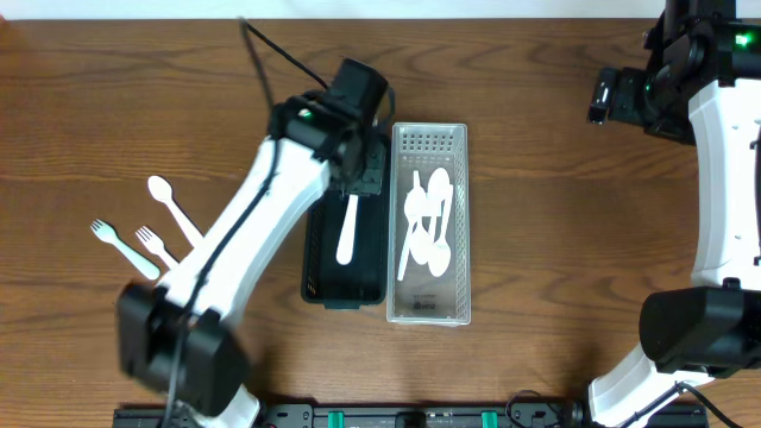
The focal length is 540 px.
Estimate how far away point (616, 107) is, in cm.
65.0
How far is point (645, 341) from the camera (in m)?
0.519
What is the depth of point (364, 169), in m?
0.683
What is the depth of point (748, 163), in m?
0.443
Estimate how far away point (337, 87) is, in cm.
57.5
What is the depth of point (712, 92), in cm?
46.3
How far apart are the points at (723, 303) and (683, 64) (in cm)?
21.4
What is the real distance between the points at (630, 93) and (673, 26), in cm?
10.4
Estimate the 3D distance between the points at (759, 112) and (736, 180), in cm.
6.3
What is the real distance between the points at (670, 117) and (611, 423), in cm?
36.6
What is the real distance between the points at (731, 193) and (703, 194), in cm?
3.7
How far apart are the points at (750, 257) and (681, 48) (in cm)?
19.6
